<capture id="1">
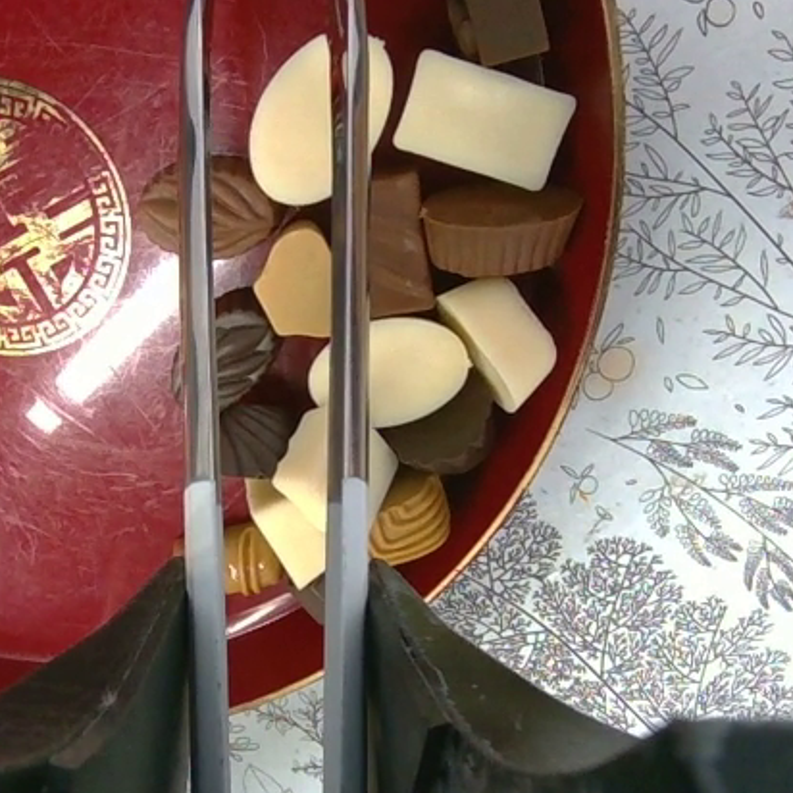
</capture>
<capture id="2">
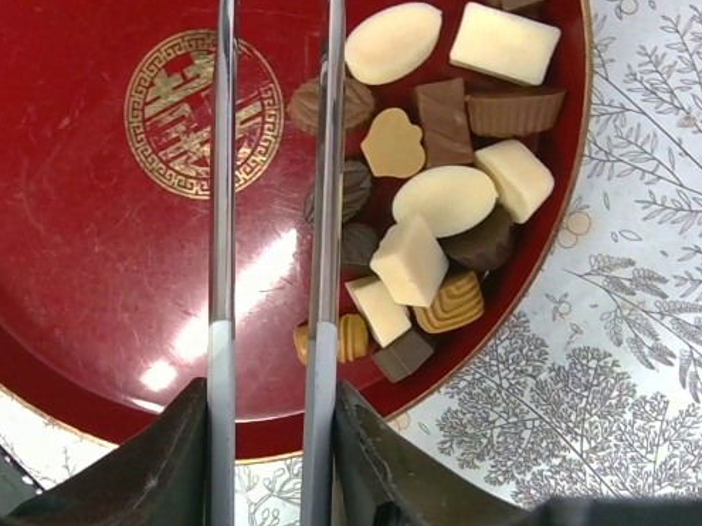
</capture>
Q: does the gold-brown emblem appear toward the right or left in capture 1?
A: left
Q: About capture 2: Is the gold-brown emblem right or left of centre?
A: left
